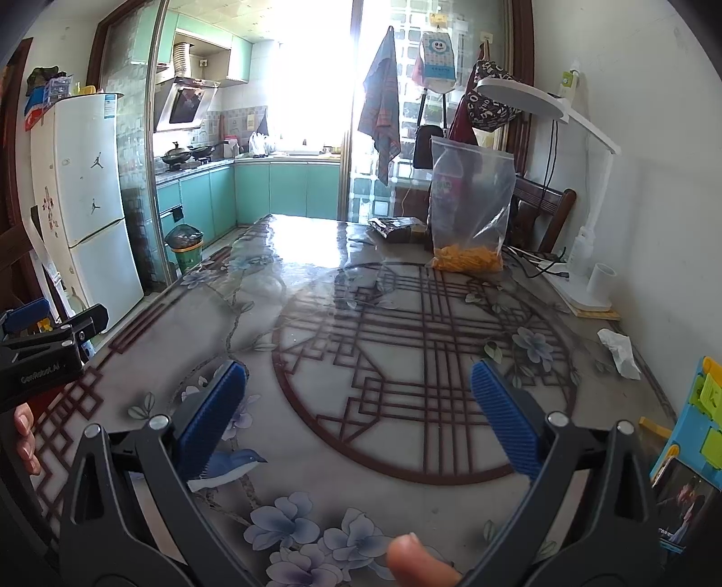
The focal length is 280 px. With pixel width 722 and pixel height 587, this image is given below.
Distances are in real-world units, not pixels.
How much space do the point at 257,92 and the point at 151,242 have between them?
7.312 ft

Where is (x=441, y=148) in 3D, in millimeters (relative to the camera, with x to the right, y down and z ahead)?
(162, -267, 488)

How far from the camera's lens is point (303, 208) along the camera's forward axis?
268.5cm

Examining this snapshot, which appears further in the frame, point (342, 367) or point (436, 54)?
point (436, 54)

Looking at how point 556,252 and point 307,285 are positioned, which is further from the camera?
point 556,252

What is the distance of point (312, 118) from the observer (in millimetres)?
2632

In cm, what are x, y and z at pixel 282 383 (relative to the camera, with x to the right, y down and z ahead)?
(-8.1, 10.6, 27.2)

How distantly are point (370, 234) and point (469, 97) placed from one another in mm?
660

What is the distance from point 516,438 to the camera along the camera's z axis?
0.224 ft

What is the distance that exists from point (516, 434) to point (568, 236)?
0.798 m

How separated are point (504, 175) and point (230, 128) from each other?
3.394 meters

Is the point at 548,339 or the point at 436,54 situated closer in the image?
the point at 548,339

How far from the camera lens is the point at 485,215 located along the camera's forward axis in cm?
51.7

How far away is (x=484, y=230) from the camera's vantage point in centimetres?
52.7

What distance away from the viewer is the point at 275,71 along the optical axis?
7.884 ft

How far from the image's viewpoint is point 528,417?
67 millimetres

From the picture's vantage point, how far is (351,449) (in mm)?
212

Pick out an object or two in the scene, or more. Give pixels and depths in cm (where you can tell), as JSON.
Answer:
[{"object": "chair", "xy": [556, 221], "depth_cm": 65.1}, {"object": "dark snack wrapper", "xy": [395, 228], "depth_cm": 62.8}, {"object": "white desk lamp", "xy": [603, 188]}, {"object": "patterned table", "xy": [315, 281], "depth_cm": 46.3}, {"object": "crumpled white tissue", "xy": [620, 351]}, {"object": "phone", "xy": [683, 503]}]
